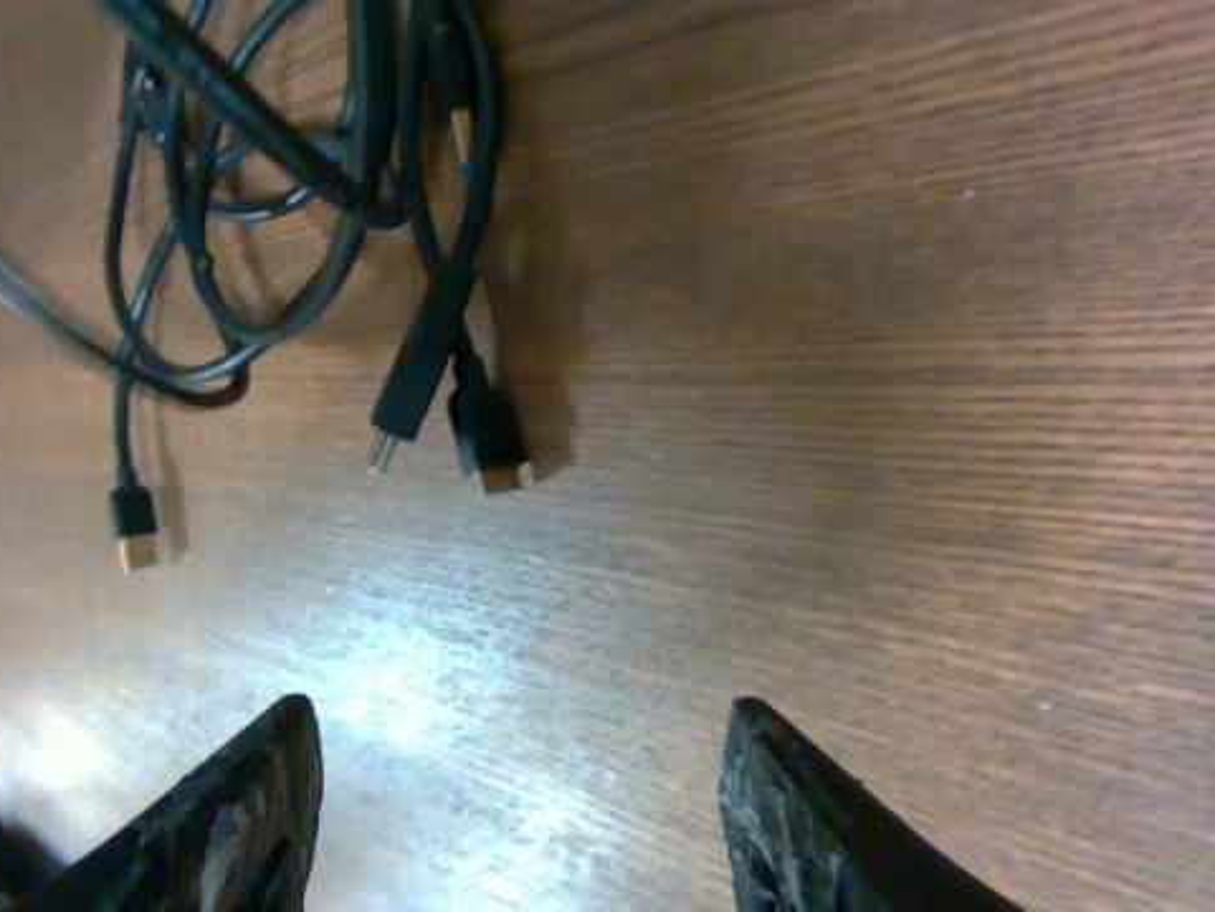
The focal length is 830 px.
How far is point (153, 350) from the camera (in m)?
0.32
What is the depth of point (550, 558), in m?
0.20
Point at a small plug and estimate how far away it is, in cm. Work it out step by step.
Location: (132, 497)
Opposite edges: (128, 488), (143, 568)
Size in the image = sqrt((143 - 128)^2 + (568 - 488)^2) = 81 px
Real size ≈ 3.3 cm
Distance = focal length * real size / size in the image = 830 * 3.3 / 81 = 33.8 cm
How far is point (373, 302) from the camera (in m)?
0.23
